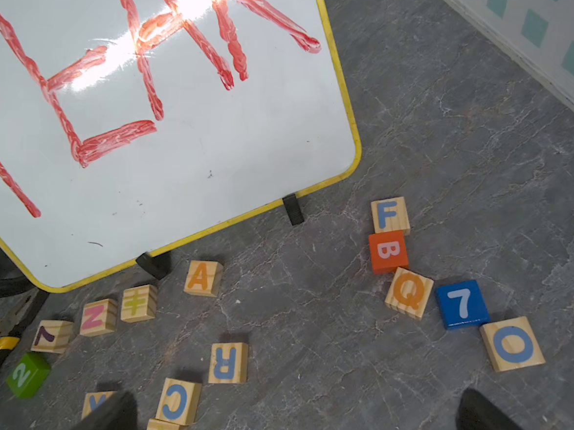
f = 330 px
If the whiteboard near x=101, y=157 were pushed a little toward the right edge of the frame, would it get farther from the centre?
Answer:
No.
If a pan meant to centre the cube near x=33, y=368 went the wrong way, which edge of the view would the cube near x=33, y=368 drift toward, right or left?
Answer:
Left.
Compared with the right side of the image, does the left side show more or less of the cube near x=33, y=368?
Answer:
More.
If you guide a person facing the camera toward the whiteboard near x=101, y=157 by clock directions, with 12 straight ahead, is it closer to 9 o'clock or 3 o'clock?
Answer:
3 o'clock.
